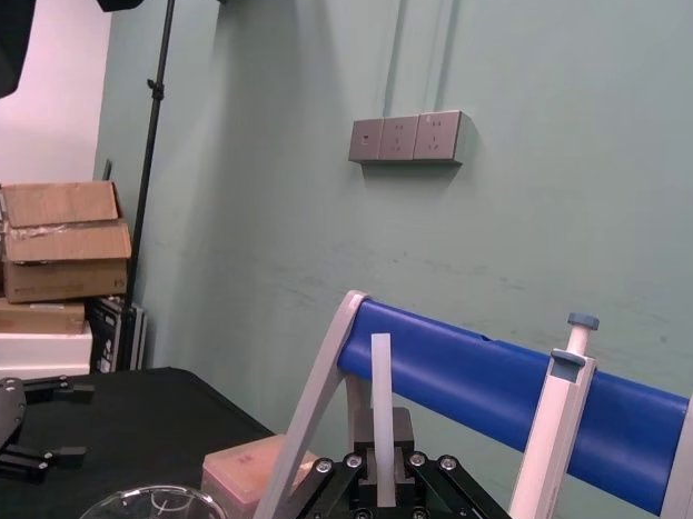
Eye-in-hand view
I want to know how far the spot at column 637, row 218 is from the camera.
a. 1.9 ft
b. 1.0 ft
c. 0.5 ft
d. 3.7 ft
Answer:
a. 1.9 ft
Which of the spot at column 175, row 133 and the spot at column 280, row 131 is at the greater distance from the camera?
a. the spot at column 175, row 133
b. the spot at column 280, row 131
Answer:
a. the spot at column 175, row 133
Need to know the nearer one: the spot at column 81, row 68 or the spot at column 82, row 342.
a. the spot at column 82, row 342
b. the spot at column 81, row 68
Answer:
a. the spot at column 82, row 342
Along the viewing direction, how far away is the spot at column 87, row 93?
a. 4.0 ft
b. 15.6 ft
c. 7.9 ft
Answer:
c. 7.9 ft
Distance of the spot at column 213, row 275 from the lens?
a. 7.1 ft
b. 4.7 ft
Answer:
b. 4.7 ft
